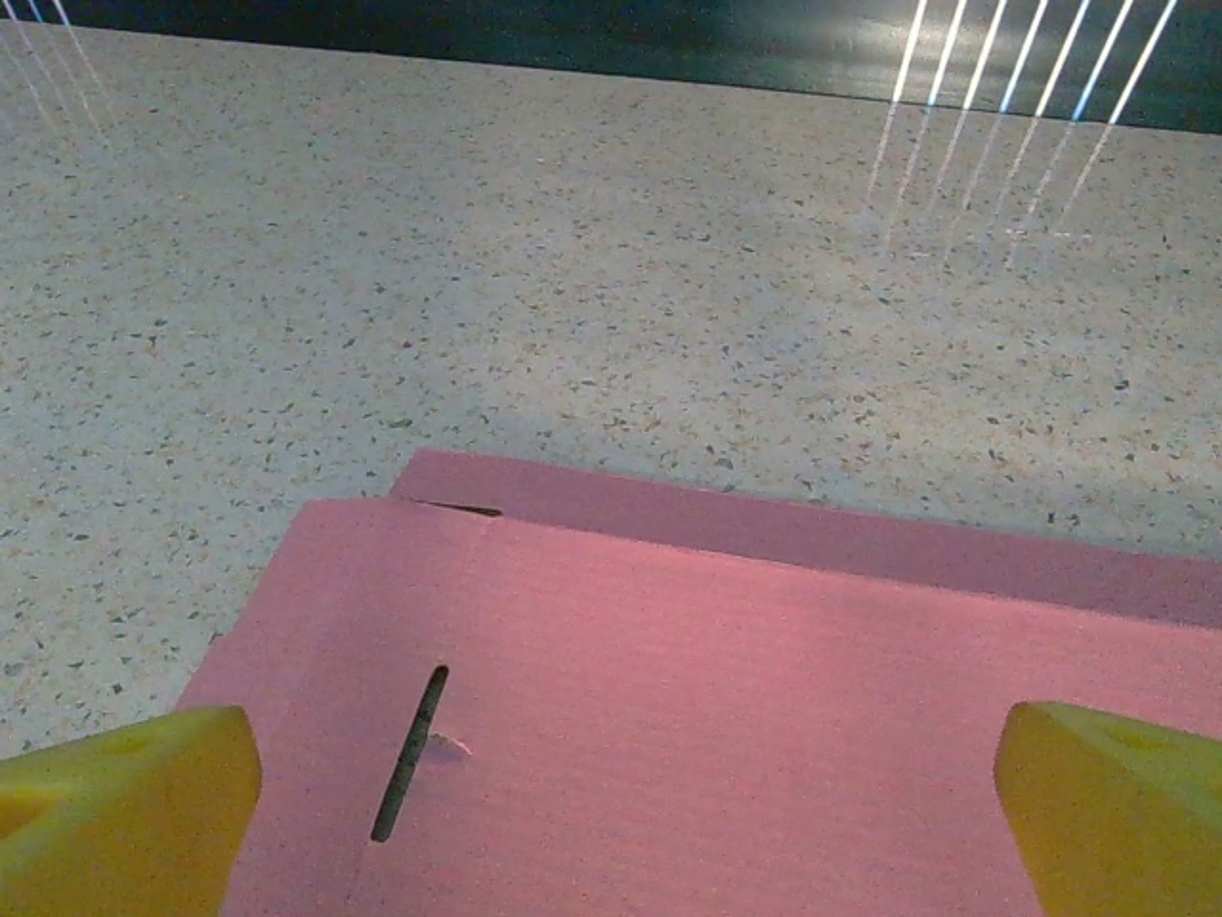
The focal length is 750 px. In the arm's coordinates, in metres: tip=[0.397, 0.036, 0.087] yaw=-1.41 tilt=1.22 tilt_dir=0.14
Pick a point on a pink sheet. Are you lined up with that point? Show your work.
Pink sheet: pixel (701, 730)
Spot straight below the gripper: (612, 901)
Offset right in the picture ≈ 0.021 m
Offset up in the picture ≈ 0.035 m
Picture right, in the arm's axes = (cos(yaw), sin(yaw)) = (cos(-1.41), sin(-1.41)) = (0.160, -0.987)
Picture up, in the arm's axes = (-sin(yaw), cos(yaw)) = (0.987, 0.160)
Move = offset right × picture right + offset up × picture up = 0.021 × (0.160, -0.987) + 0.035 × (0.987, 0.160) = (0.038, -0.015) m
Goal = tip + move = (0.397, 0.036) + (0.038, -0.015) = (0.435, 0.021) m
Length of the move = √(0.038² + (-0.015)²) = 0.041 m
Lined up (within 0.02 m)? 0.041 ≥ 0.02, so no
